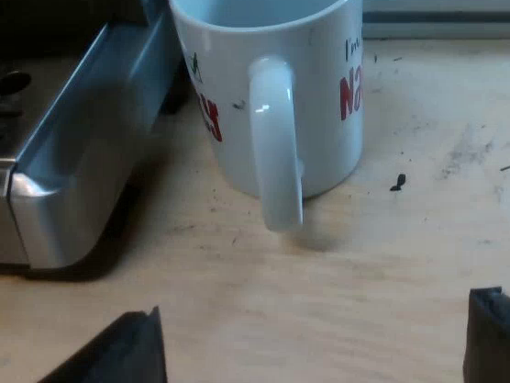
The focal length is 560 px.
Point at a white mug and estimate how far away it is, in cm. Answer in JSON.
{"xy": [273, 52], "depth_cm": 21.7}
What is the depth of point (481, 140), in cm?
30.1
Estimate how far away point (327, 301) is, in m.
0.241
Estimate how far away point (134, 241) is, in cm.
27.4
